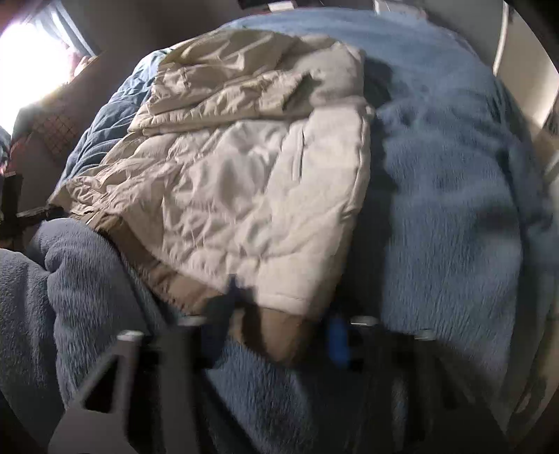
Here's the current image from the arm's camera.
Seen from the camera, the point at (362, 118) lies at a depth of 19.9 cm.
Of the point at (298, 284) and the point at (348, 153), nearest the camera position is the point at (298, 284).
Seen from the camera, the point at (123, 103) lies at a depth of 52.4 cm.
